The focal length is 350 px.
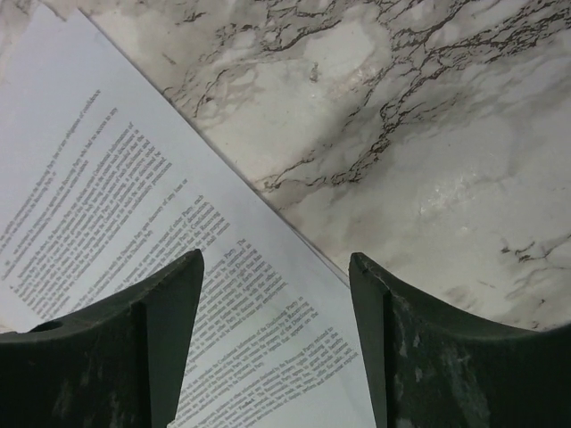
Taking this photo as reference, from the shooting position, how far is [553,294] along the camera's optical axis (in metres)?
0.18

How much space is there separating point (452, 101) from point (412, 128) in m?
0.02

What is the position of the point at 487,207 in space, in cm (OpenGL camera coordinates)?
(9.9, 0.5, -17.3)

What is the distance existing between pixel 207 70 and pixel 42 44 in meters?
0.10

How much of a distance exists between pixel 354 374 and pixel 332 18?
0.20 metres

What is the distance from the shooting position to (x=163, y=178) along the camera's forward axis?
0.20 m

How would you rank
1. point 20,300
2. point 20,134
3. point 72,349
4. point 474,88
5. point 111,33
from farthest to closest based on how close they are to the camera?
point 20,300 > point 20,134 > point 111,33 > point 474,88 > point 72,349

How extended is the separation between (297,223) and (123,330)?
0.408 ft

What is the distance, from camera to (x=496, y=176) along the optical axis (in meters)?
0.17

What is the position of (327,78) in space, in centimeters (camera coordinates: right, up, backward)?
(1.9, 6.8, -17.1)

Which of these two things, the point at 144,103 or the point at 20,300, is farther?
the point at 20,300

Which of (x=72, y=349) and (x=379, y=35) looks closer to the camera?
(x=72, y=349)

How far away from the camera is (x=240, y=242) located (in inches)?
8.05

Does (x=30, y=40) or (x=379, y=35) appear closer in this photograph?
(x=379, y=35)

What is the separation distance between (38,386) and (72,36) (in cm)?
20.1

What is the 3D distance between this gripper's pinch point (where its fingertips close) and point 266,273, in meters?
0.06

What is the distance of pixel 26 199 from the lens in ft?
0.74

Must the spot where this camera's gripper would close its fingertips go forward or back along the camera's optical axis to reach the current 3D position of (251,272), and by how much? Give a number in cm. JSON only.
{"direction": "forward", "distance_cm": 5.9}

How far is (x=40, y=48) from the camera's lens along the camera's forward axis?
0.20m

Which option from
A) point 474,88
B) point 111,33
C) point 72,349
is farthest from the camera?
point 111,33

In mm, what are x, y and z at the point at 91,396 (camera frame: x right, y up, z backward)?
(-39, -35, -68)

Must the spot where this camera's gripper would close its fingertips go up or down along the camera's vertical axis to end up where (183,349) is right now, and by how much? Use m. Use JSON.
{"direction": "down", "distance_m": 0.028}

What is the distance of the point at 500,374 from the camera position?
48 mm

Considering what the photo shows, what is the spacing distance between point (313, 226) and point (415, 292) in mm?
100

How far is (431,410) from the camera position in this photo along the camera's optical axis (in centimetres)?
6.9

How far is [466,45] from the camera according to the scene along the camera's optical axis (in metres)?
0.16

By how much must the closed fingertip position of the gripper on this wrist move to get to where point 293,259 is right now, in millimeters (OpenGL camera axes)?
(9, -5, -52)
